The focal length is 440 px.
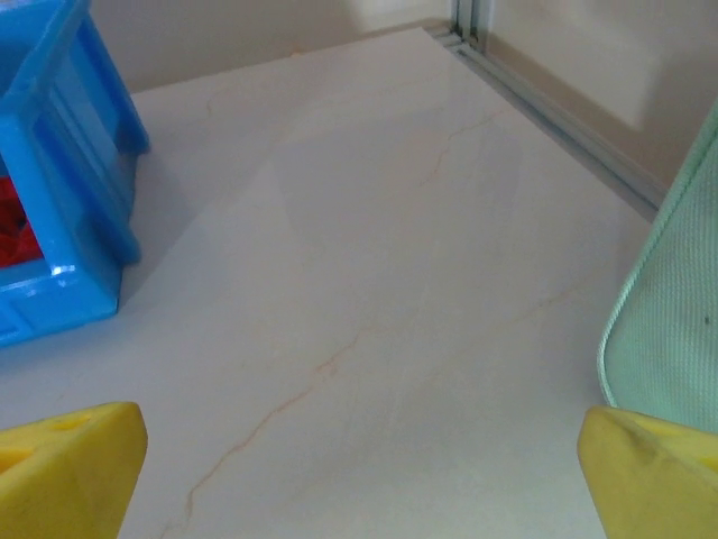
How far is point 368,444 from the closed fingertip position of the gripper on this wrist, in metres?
0.10

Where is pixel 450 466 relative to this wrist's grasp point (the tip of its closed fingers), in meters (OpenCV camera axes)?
(0.036, 0.045, 0.082)

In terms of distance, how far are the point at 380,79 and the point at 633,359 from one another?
1.109 ft

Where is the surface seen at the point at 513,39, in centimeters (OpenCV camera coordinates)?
(17.1, -25.1, 47.9)

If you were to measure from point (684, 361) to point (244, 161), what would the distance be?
0.992 ft

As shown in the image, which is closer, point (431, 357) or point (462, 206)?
point (431, 357)

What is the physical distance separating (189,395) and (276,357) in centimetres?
4.5

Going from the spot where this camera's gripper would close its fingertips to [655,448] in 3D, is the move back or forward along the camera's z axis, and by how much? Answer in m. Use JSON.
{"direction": "back", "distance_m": 0.021}

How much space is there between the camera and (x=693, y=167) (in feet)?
0.41

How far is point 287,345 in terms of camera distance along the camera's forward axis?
0.733 ft

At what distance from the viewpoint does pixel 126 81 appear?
18.65 inches

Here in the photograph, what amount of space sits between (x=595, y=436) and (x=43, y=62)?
282 millimetres

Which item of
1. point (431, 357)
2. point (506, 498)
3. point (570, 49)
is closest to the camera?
point (506, 498)

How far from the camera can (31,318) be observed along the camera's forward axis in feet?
0.69

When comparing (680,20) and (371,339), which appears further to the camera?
(680,20)

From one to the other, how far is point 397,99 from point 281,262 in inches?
8.00

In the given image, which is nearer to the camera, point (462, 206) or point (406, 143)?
point (462, 206)

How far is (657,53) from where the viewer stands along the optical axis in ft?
1.06

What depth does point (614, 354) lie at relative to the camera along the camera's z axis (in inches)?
6.80

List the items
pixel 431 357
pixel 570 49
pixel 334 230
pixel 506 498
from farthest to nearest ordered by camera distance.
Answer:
pixel 570 49 → pixel 334 230 → pixel 431 357 → pixel 506 498

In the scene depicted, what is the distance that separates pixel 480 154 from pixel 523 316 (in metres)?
0.14

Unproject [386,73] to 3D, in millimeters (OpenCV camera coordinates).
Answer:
(28, -188, 421)

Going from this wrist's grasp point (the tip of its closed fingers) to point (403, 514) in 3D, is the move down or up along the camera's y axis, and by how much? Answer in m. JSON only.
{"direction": "down", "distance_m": 0.060}

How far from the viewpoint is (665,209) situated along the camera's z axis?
13.8cm

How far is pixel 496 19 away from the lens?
19.57 inches

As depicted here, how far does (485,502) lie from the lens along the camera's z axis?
0.17 m

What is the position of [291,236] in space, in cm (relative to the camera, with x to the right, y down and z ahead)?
(-4.1, -2.1, 27.9)
